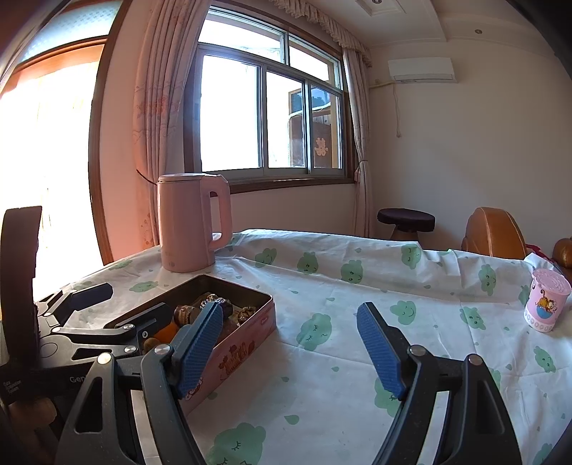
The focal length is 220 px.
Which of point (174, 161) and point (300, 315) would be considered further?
point (174, 161)

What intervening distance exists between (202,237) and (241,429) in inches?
15.86

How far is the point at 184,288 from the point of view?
31.8cm

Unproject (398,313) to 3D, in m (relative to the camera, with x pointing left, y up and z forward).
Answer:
(-0.170, -0.104, 0.297)

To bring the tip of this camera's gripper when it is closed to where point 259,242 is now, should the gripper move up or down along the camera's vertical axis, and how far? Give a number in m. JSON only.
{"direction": "up", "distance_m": 0.045}

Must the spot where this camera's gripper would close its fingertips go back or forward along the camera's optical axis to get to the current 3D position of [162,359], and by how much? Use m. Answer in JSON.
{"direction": "back", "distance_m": 0.066}

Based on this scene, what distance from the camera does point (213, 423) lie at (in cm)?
14.5

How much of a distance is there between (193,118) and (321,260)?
1130 mm

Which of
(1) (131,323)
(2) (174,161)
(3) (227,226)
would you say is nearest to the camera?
(1) (131,323)

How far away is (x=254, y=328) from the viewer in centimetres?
24.2

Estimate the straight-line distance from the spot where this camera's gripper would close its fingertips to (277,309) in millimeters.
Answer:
207

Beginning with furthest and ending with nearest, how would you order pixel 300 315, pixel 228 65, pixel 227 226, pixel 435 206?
pixel 435 206 > pixel 228 65 > pixel 227 226 > pixel 300 315

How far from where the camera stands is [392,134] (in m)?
2.10

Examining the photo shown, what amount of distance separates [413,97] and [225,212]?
8.502 ft

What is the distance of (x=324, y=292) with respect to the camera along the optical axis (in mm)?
371

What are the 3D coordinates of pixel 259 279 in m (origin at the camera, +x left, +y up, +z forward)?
(0.055, -0.063, 0.416)

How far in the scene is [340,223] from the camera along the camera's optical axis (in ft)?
7.40

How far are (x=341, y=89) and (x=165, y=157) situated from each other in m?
2.08

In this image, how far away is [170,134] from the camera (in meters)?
0.86

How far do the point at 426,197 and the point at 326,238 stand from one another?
218.9cm

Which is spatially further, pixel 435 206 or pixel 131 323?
pixel 435 206

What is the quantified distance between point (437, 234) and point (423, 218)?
1.783 ft

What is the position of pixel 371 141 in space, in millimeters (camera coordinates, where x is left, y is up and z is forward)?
(-999, 1257, 2290)

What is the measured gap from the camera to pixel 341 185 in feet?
7.04

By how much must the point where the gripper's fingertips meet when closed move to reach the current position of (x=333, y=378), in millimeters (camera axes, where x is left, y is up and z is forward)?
(-47, -104, 70)

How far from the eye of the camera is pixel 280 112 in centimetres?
156.6

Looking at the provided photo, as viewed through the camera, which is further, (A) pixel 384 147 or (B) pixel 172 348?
(A) pixel 384 147
